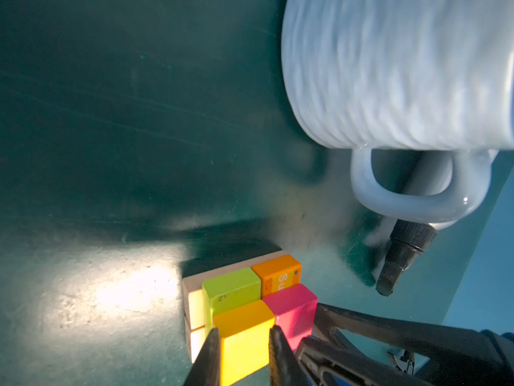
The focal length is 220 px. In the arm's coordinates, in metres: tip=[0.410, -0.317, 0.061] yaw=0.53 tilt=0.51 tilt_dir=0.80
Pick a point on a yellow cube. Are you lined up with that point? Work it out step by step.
Yellow cube: at (245, 325)
Going straight down, the gripper lands at: (221, 304)
Gap right in the image ≈ 0.008 m
Gap up in the image ≈ -0.007 m
Image right, in the arm's axes = (cos(yaw), sin(yaw)) = (cos(0.53), sin(0.53)) = (0.863, 0.506)
Image up, in the arm's axes = (-sin(yaw), cos(yaw)) = (-0.506, 0.863)
Move = gap right × image right + gap up × image up = 0.008 × (0.863, 0.506) + (-0.007) × (-0.506, 0.863) = (0.010, -0.002) m
Target = tip + move = (0.410, -0.317) + (0.010, -0.002) = (0.420, -0.319) m
Length of the move = √(0.010² + (-0.002)²) = 0.010 m
Lined up (within 0.02 m)? 0.010 < 0.02, so yes
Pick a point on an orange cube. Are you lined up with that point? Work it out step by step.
Orange cube: at (279, 272)
Going straight down, the gripper lands at: (221, 304)
Gap right in the image ≈ 0.039 m
Gap up in the image ≈ 0.005 m
Image right, in the arm's axes = (cos(yaw), sin(yaw)) = (cos(0.53), sin(0.53)) = (0.863, 0.506)
Image up, in the arm's axes = (-sin(yaw), cos(yaw)) = (-0.506, 0.863)
Move = gap right × image right + gap up × image up = 0.039 × (0.863, 0.506) + 0.005 × (-0.506, 0.863) = (0.031, 0.024) m
Target = tip + move = (0.410, -0.317) + (0.031, 0.024) = (0.441, -0.293) m
Length of the move = √(0.031² + 0.024²) = 0.039 m
Lined up (within 0.02 m)? 0.039 ≥ 0.02, so no
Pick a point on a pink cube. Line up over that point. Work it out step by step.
Pink cube: at (292, 303)
Going straight down, the gripper lands at: (221, 304)
Gap right in the image ≈ 0.039 m
Gap up in the image ≈ -0.008 m
Image right, in the arm's axes = (cos(yaw), sin(yaw)) = (cos(0.53), sin(0.53)) = (0.863, 0.506)
Image up, in the arm's axes = (-sin(yaw), cos(yaw)) = (-0.506, 0.863)
Move = gap right × image right + gap up × image up = 0.039 × (0.863, 0.506) + (-0.008) × (-0.506, 0.863) = (0.038, 0.013) m
Target = tip + move = (0.410, -0.317) + (0.038, 0.013) = (0.448, -0.304) m
Length of the move = √(0.038² + 0.013²) = 0.040 m
Lined up already (within 0.02 m)? 0.040 ≥ 0.02, so no
